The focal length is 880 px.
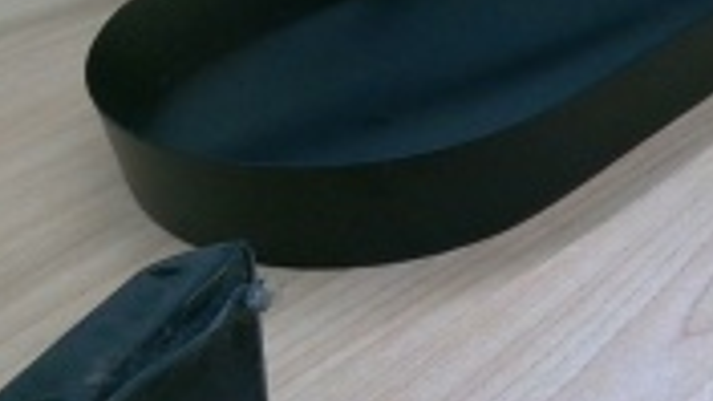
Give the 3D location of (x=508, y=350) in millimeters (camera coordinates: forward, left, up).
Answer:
(191, -34, -33)

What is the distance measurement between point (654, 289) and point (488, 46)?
13.0 centimetres

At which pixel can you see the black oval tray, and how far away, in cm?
[467, 192], 21.3 cm

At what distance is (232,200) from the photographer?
0.220 meters

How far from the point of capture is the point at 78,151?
29.1 centimetres

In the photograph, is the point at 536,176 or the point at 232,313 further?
the point at 536,176

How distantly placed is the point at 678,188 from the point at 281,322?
0.109 m

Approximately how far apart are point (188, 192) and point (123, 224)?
3.6cm

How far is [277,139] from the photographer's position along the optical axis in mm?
273

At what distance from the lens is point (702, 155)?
23.5cm

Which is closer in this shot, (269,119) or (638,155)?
(638,155)

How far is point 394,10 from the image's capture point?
33.2 centimetres

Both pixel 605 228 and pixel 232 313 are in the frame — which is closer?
pixel 232 313

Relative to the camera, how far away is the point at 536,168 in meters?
0.219

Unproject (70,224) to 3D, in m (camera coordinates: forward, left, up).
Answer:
(0.259, 0.077, -0.007)

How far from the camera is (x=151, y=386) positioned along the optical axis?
7.5 cm

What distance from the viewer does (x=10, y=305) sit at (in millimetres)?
235

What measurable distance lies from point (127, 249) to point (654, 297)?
138mm
